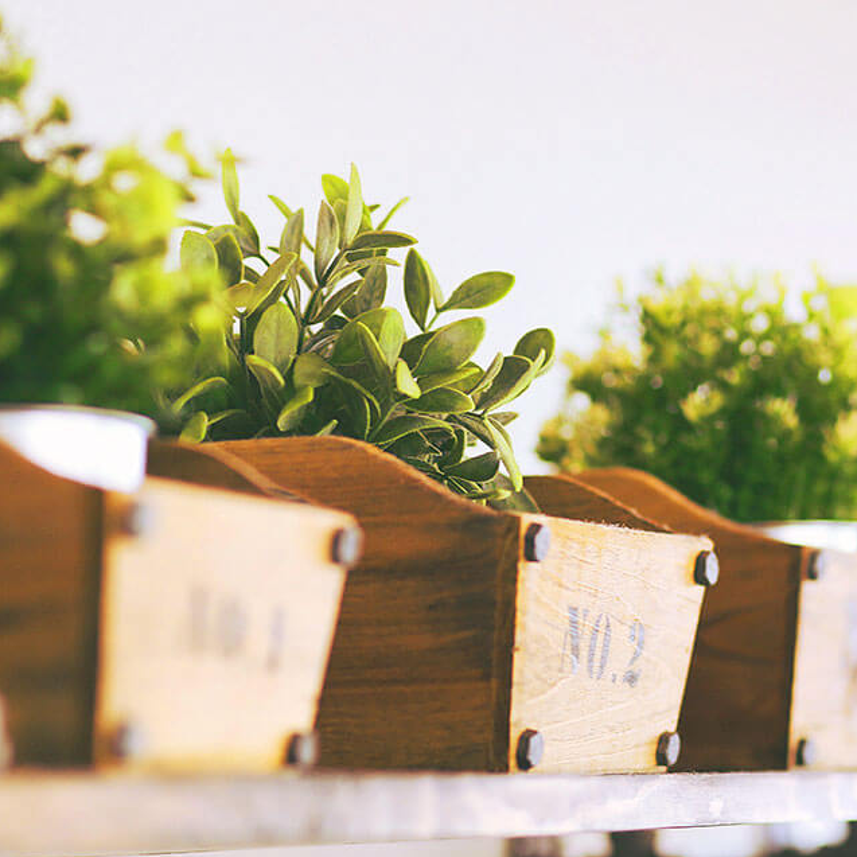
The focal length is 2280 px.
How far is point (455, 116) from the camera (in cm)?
135.0
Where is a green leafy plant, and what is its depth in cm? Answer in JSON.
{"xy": [354, 345], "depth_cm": 93.2}
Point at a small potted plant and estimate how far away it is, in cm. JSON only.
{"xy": [435, 509], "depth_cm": 88.3}
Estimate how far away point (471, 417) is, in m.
0.953
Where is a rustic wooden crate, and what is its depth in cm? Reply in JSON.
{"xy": [489, 623], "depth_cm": 87.5}
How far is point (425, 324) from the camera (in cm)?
97.4
